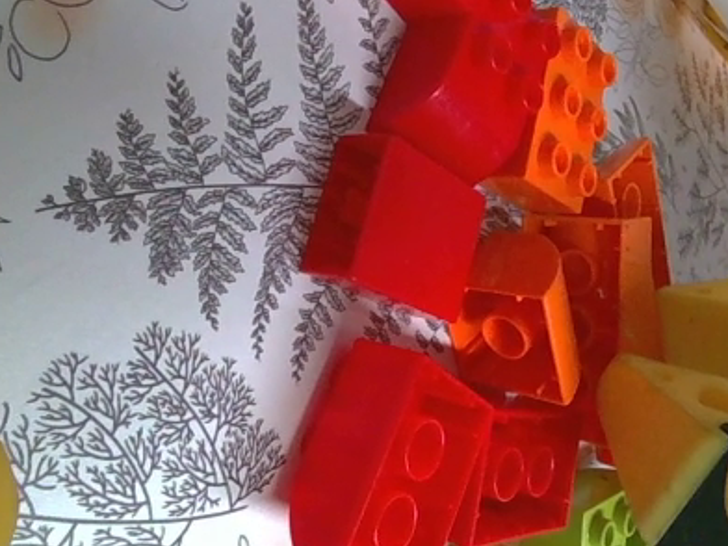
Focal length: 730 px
<question>Would the fingertips undershoot the level of the red lego at <398, 431> were the gripper moved 10 cm forward along its axis? (Y/N)</question>
<answer>N</answer>
<question>Which horizontal direction in the frame should the gripper slide to get away from the orange lego at <513, 329>?</question>
<answer>Left</answer>
<question>Toward the orange lego at <513, 329>: must the red lego at <398, 431> shift left or right in the frame?</question>
<answer>Right</answer>
